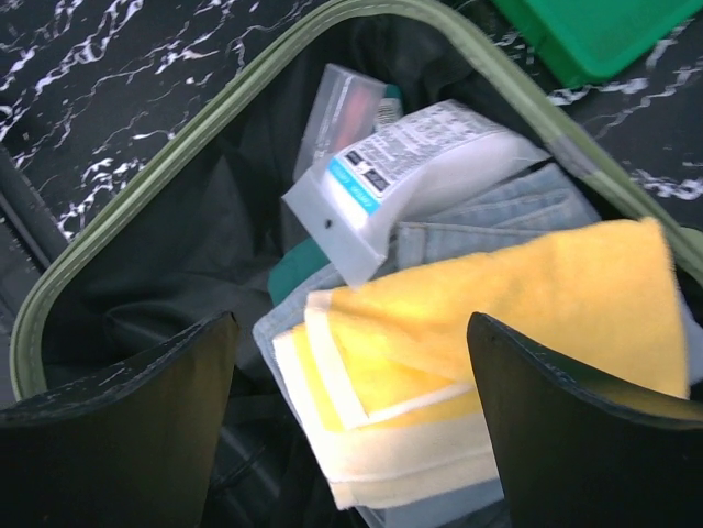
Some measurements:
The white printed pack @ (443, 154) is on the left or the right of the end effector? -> right
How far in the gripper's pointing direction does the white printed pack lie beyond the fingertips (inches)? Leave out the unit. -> 6.2
